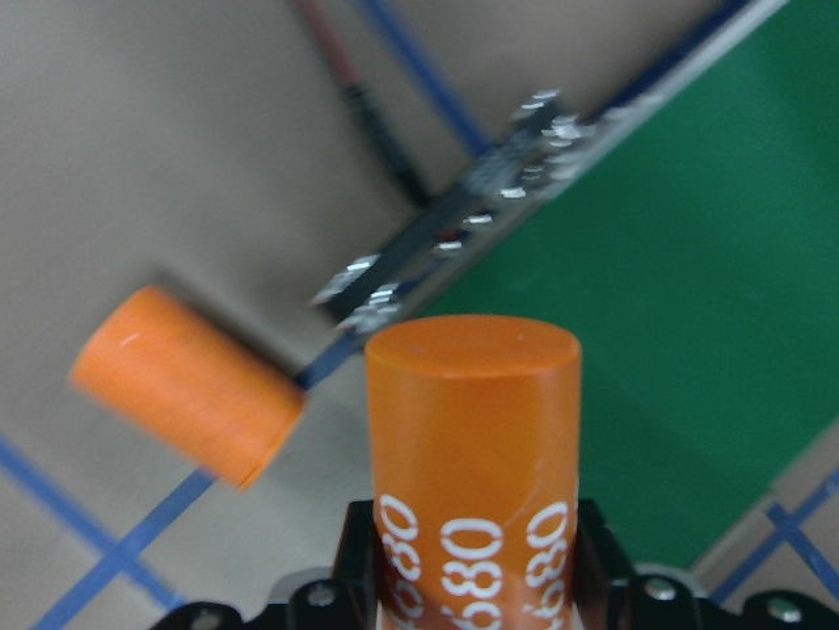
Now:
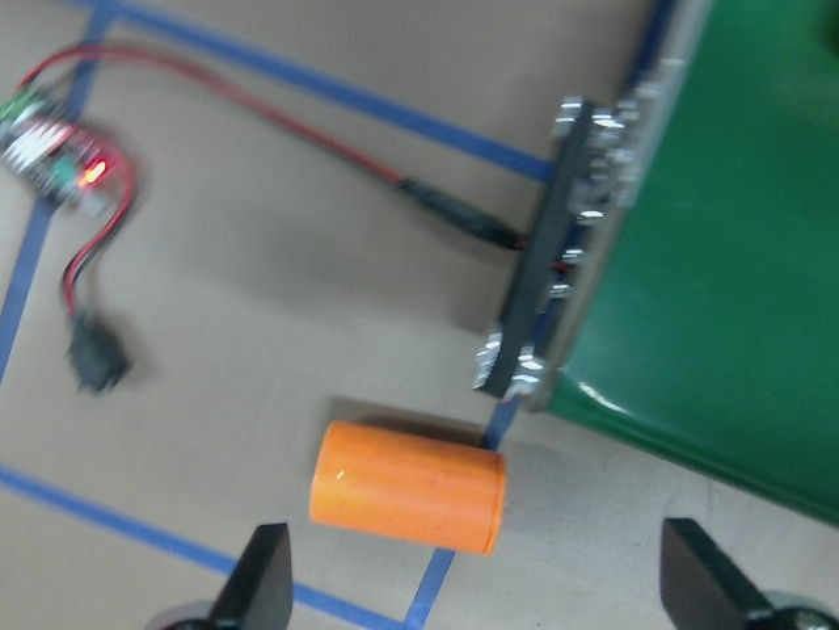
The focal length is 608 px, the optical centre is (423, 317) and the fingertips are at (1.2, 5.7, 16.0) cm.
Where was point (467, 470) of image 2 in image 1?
[264, 395]
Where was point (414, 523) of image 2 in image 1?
[183, 425]
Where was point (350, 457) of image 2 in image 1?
[147, 329]
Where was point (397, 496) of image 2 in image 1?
[178, 390]
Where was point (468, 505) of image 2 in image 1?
[247, 430]
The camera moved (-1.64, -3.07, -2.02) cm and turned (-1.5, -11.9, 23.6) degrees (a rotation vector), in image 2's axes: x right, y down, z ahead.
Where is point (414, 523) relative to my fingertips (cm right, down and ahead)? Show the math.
In image 1: (183, 425)
Lens distortion: small
Without the rotation = (183, 425) rotated by (1.5, 11.9, -23.6) degrees = (373, 462)
Parallax in y = 462 - 523 = -61 px
Pixels from centre = 462 - 317 = 145 px
Depth = (focal length * move down - pixels from centre * move ahead) / parallax = (608 * (-3.07) - 145 * (-2.02)) / (-61) = (-1866.56 - (-292.9)) / (-61) = -1573.66 / (-61) = 25.8 cm
Right of the camera = (x - centre x) * depth / focal length = (414 - 423) * 25.8 / 608 = -0.4 cm
Down from the camera = (y - centre y) * depth / focal length = (523 - 317) * 25.8 / 608 = 8.7 cm
Offset = (right, down, depth) - fingertips = (-0.4, 8.7, 25.8) - (1.2, 5.7, 16.0) = (-1.6, 3.0, 9.8) cm
Between the fingers? no
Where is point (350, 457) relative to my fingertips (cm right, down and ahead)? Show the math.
In image 1: (147, 329)
Lens distortion: small
Without the rotation = (147, 329) rotated by (1.5, 11.9, -23.6) degrees = (308, 391)
Parallax in y = 391 - 457 = -66 px
Pixels from centre = 391 - 317 = 74 px
Depth = (focal length * move down - pixels from centre * move ahead) / parallax = (608 * (-3.07) - 74 * (-2.02)) / (-66) = (-1866.56 - (-149.48)) / (-66) = -1717.08 / (-66) = 26.0 cm
Right of the camera = (x - centre x) * depth / focal length = (350 - 423) * 26.0 / 608 = -3.1 cm
Down from the camera = (y - centre y) * depth / focal length = (457 - 317) * 26.0 / 608 = 6.0 cm
Offset = (right, down, depth) - fingertips = (-3.1, 6.0, 26.0) - (1.2, 5.7, 16.0) = (-4.3, 0.3, 10.0) cm
Between the fingers? no
